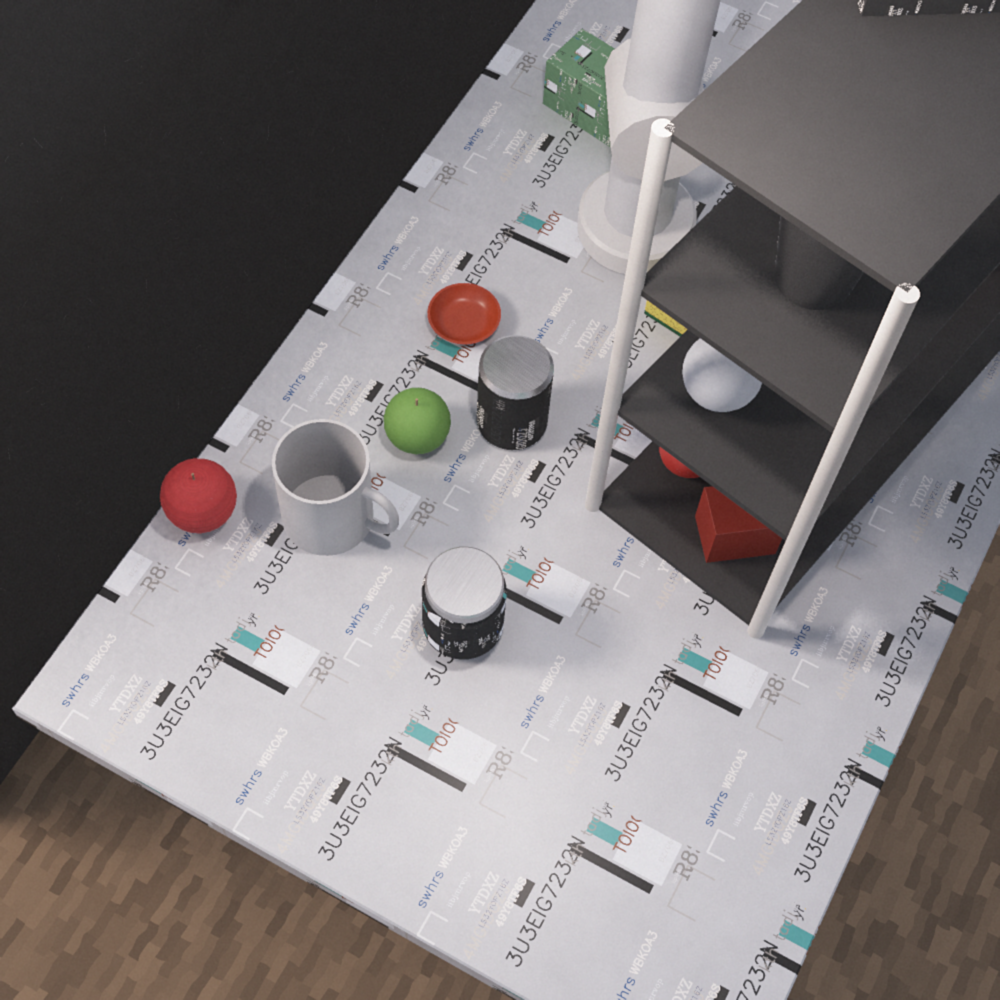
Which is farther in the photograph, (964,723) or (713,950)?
(964,723)

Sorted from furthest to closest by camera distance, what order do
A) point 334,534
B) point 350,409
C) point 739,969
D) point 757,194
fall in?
1. point 350,409
2. point 334,534
3. point 739,969
4. point 757,194

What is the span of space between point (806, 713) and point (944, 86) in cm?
62.8

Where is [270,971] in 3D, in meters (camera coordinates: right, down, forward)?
(-0.314, 0.646, 2.189)

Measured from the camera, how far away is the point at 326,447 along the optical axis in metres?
1.570

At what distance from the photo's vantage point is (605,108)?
5.875 ft

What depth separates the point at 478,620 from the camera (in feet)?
4.794

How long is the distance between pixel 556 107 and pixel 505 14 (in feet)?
3.241

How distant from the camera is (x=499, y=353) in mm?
1570

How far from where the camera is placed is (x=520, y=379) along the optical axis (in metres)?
1.557

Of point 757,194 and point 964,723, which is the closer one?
point 757,194

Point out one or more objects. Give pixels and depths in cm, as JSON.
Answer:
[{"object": "ball", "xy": [717, 379], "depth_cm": 139.2}, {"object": "jar", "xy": [463, 603], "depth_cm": 145.6}]

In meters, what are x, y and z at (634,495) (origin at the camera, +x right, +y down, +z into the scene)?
(0.136, -0.005, 1.618)

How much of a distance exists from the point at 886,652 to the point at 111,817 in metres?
1.219

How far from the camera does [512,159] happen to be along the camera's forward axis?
1.824 m

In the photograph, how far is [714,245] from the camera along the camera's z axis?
130.3 cm

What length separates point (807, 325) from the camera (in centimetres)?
126.9

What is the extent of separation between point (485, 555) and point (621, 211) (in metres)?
0.449
